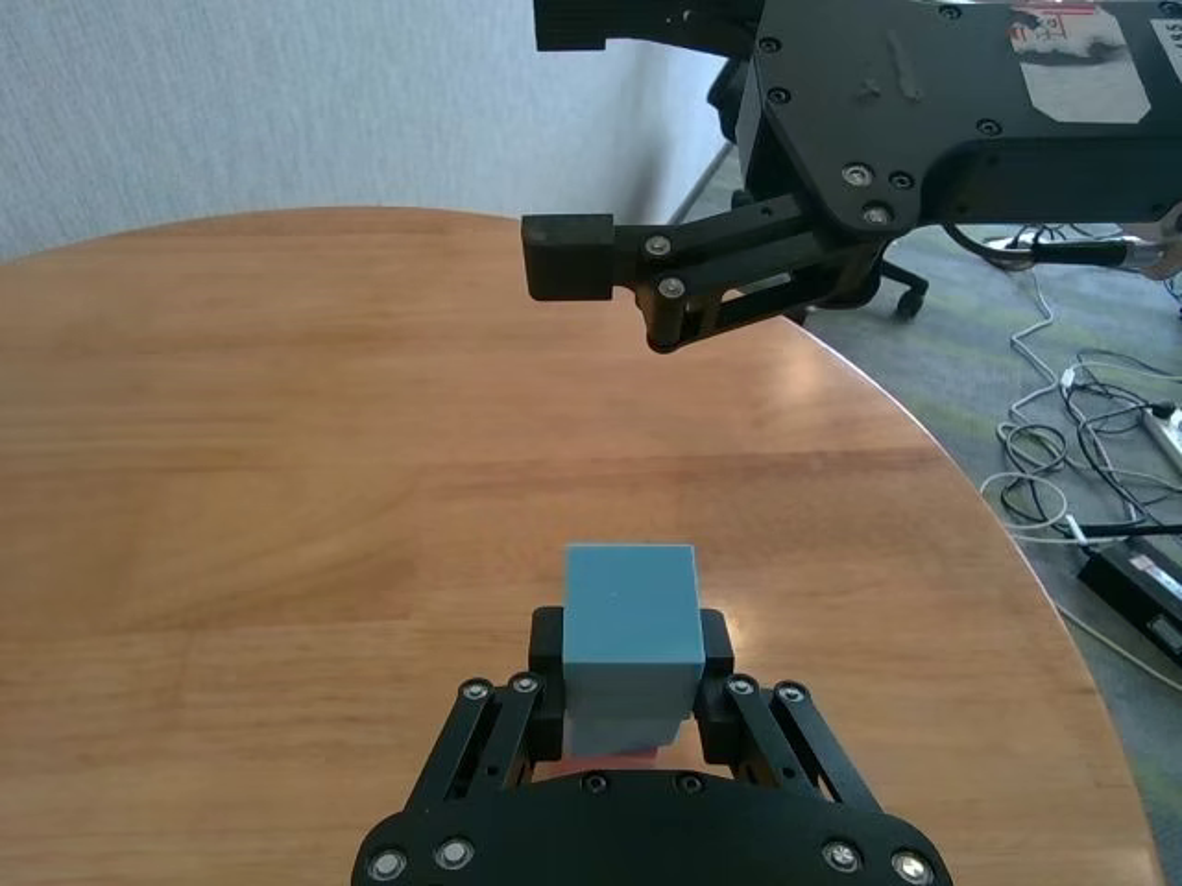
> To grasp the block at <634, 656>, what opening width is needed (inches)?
1.1 in
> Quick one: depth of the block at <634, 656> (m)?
0.148 m
